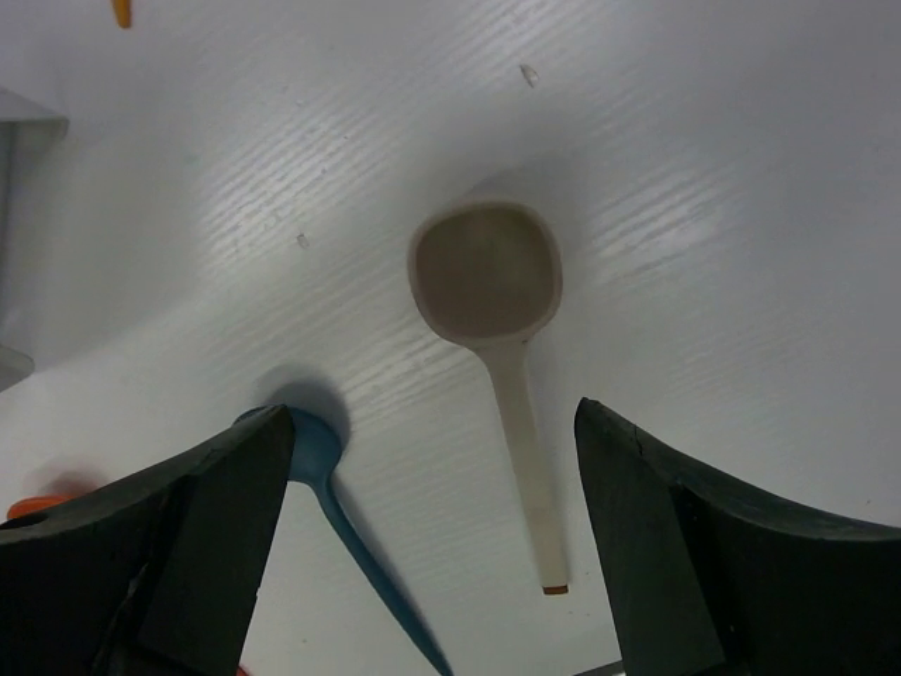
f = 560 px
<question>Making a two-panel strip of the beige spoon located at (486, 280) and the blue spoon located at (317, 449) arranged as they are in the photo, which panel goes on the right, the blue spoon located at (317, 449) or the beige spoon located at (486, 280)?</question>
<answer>The beige spoon</answer>
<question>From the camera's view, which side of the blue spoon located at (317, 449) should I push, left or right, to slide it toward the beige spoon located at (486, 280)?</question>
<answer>Left</answer>
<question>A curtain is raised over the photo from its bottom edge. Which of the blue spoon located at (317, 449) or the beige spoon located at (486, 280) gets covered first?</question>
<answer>The blue spoon</answer>
